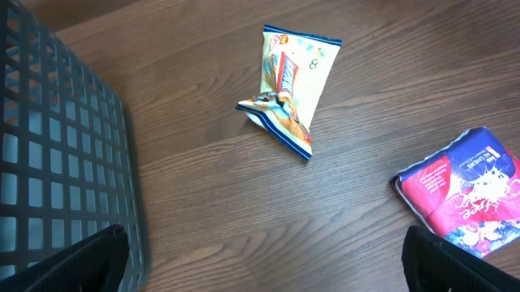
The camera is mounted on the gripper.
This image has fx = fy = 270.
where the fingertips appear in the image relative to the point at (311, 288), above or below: above
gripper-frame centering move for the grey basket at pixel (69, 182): left 20.0 cm and down 8.2 cm
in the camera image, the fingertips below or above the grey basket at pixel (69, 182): below
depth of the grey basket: 27.4 cm
